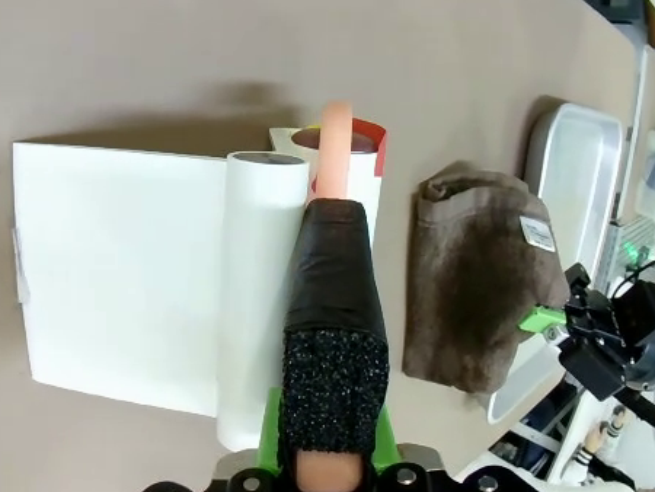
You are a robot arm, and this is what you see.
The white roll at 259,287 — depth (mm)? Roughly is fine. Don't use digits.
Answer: One hundred sixty-four millimetres
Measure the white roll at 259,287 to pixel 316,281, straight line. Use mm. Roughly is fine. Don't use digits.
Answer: Fifty millimetres
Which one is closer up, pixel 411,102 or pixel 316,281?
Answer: Pixel 316,281
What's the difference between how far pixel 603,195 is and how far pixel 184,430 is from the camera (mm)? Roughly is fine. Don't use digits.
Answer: Four hundred millimetres
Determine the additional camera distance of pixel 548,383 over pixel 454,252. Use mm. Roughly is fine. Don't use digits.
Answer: Four hundred twenty-eight millimetres
